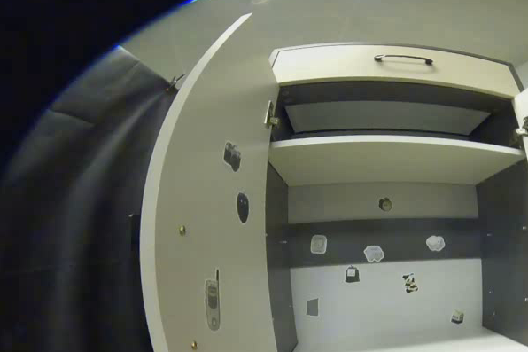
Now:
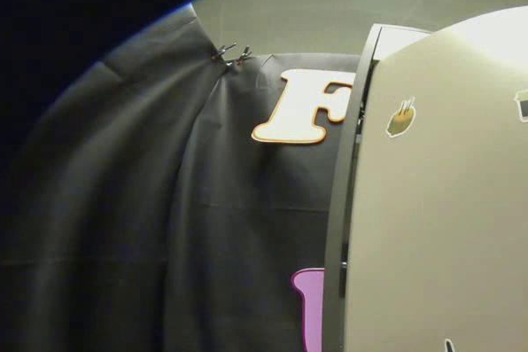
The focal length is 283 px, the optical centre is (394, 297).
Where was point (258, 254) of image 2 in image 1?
hidden
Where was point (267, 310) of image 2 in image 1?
hidden
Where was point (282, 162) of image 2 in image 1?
hidden
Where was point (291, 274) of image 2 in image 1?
hidden
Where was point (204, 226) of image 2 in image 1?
hidden
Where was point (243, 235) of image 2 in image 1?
hidden
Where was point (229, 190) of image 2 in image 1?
hidden
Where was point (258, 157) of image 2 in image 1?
hidden
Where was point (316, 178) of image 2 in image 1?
hidden
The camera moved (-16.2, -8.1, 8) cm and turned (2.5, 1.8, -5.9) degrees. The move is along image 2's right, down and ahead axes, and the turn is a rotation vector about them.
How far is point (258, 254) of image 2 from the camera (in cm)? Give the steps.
Same point in image 1: hidden, so can't triangulate
Estimated depth ≈ 55.4 cm
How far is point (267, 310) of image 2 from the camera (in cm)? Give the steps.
Same point in image 1: hidden, so can't triangulate
Estimated depth ≈ 57.6 cm
